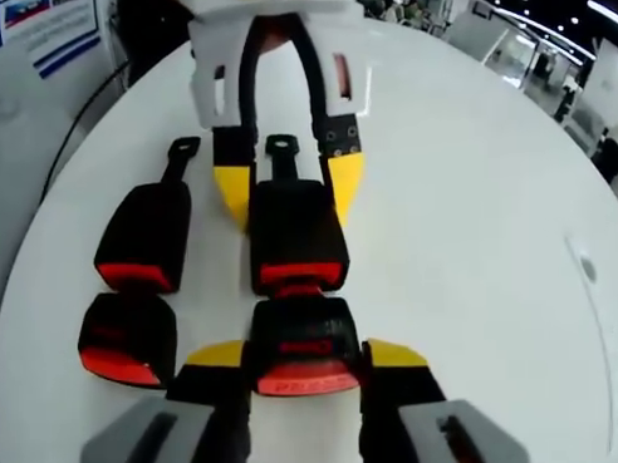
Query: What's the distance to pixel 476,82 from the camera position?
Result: 0.556 m
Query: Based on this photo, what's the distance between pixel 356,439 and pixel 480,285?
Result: 0.139 m
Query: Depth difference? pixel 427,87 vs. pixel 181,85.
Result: 0.097 m
